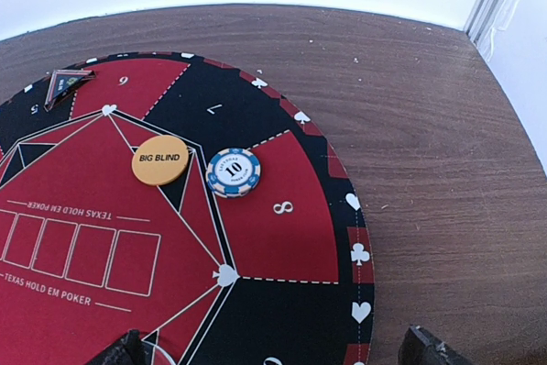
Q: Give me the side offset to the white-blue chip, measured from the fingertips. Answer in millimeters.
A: 30 millimeters to the left
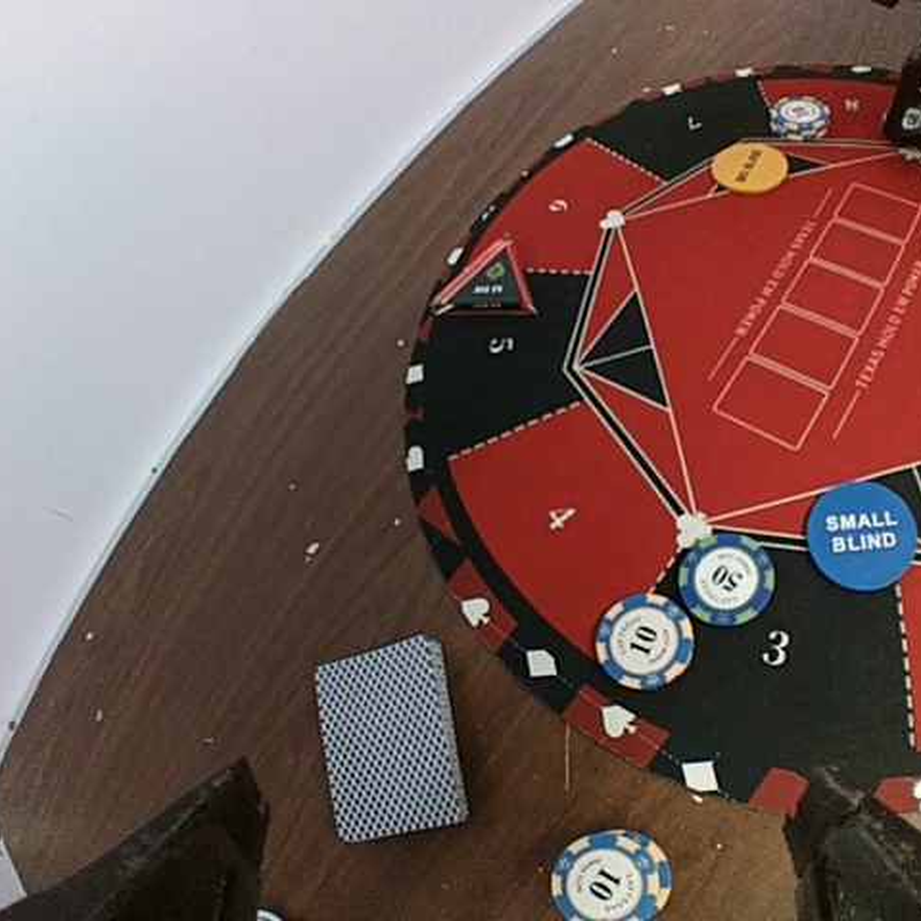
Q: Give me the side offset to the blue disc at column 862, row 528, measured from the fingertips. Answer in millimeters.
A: 140 millimeters to the right
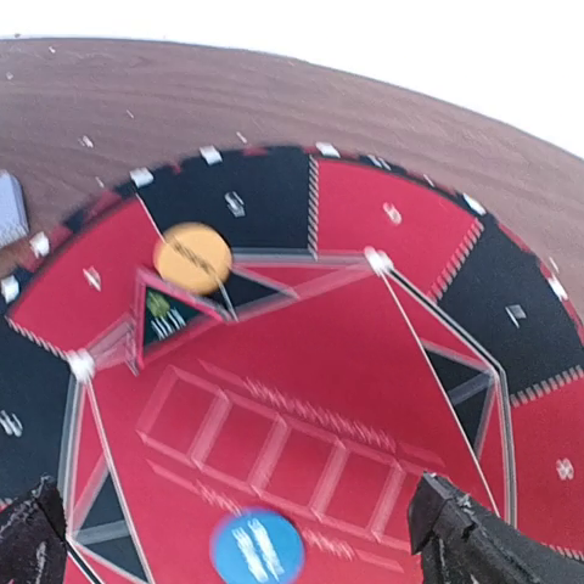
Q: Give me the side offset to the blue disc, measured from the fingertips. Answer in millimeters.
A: 11 millimeters to the right
